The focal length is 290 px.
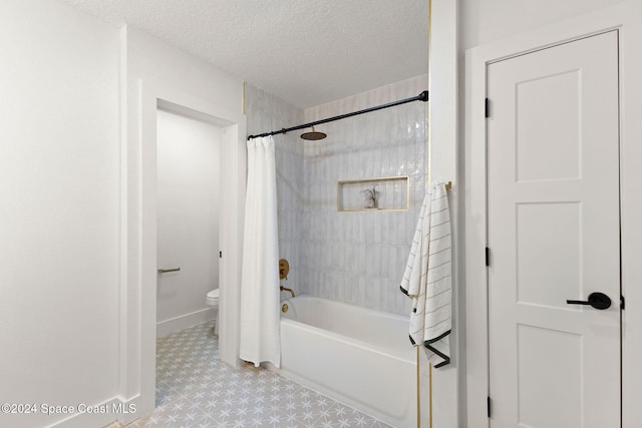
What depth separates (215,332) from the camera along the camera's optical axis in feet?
11.0

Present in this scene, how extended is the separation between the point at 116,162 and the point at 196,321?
2.43 m

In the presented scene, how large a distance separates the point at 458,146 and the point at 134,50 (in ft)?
7.16

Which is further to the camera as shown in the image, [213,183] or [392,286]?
[213,183]

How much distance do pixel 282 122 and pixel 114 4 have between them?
65.6 inches

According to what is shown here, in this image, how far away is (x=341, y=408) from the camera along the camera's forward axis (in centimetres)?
204

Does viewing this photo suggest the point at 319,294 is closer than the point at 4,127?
No

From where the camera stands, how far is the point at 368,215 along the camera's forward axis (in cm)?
296

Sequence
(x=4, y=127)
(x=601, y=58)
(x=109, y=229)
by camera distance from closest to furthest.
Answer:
(x=601, y=58) → (x=4, y=127) → (x=109, y=229)

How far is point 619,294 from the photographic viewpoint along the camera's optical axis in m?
1.25

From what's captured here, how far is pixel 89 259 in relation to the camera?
5.98 feet

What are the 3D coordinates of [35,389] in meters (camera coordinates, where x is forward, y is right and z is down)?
(1.62, -1.60, 0.98)

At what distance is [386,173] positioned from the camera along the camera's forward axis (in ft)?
9.37

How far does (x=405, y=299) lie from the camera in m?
2.71

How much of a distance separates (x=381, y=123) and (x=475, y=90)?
54.0 inches

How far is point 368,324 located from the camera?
2812mm

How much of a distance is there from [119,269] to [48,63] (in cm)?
128

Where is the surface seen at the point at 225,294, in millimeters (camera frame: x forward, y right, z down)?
(2725, -904, 757)

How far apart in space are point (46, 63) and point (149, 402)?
222 centimetres

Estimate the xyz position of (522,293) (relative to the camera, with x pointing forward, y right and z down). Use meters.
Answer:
(1.46, 1.01, 0.40)

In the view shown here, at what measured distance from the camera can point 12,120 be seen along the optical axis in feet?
5.06

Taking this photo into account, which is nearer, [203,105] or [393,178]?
[203,105]

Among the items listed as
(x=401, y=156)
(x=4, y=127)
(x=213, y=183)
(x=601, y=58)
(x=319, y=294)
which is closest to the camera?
(x=601, y=58)
